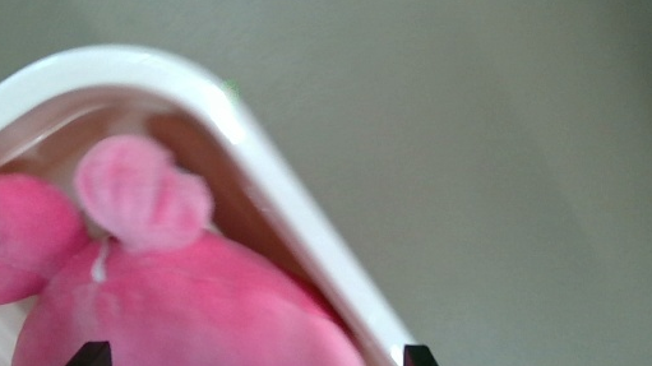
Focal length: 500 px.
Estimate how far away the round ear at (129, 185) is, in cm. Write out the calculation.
Physical size ≈ 6.1 cm
Edges: (89, 152), (196, 241)
Size in pixels = √((196 - 89)² + (241 - 152)²) = 139 px
Distance from the camera = focal length · physical size / size in pixels = 500 · 6.1 / 139 = 21.9 cm
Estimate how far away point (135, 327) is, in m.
0.20
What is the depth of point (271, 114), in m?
0.33
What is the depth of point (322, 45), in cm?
33.8
